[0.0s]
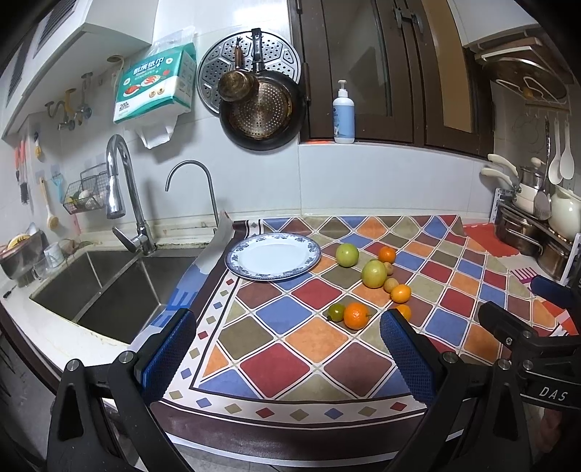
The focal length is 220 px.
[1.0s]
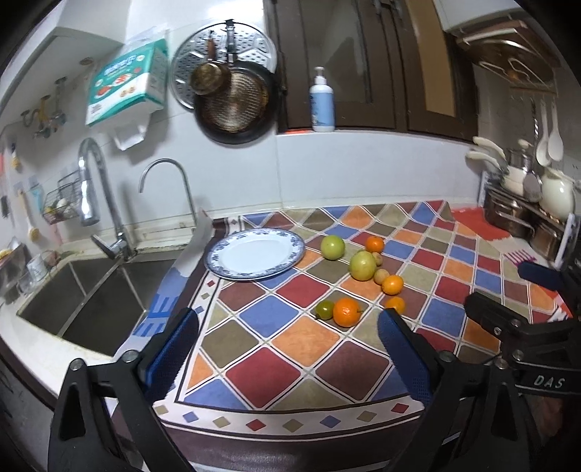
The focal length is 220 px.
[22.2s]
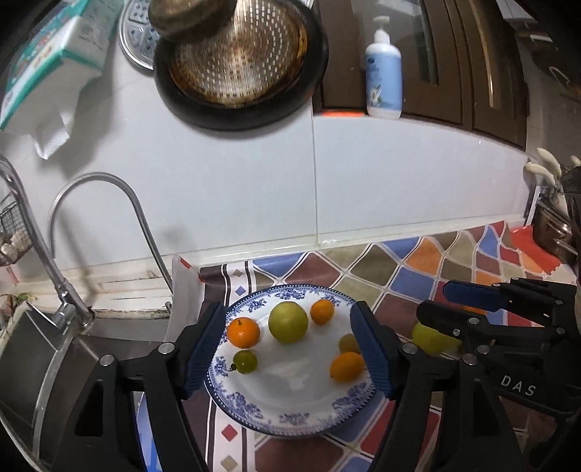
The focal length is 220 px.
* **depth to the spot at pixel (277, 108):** 0.24 m
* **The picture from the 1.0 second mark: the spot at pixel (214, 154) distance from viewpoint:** 0.54 m
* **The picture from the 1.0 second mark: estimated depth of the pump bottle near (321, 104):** 0.49 m
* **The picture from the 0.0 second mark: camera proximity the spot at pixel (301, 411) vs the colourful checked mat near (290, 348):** The spot at pixel (301, 411)
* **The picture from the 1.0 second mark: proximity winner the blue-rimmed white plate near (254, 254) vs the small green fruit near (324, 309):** The small green fruit
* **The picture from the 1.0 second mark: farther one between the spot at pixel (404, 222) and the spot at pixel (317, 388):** The spot at pixel (404, 222)
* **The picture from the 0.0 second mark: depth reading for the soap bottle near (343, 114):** 0.51 m
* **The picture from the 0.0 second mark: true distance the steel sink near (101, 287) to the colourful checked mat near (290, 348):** 0.57 m
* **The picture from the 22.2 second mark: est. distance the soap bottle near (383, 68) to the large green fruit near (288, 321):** 0.38 m
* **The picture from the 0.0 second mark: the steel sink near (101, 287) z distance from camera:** 0.47 m
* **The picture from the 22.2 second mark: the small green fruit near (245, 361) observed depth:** 0.22 m
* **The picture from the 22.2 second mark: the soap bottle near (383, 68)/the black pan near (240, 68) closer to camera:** The black pan
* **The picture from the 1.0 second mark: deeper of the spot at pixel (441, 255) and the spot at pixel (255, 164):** The spot at pixel (255, 164)
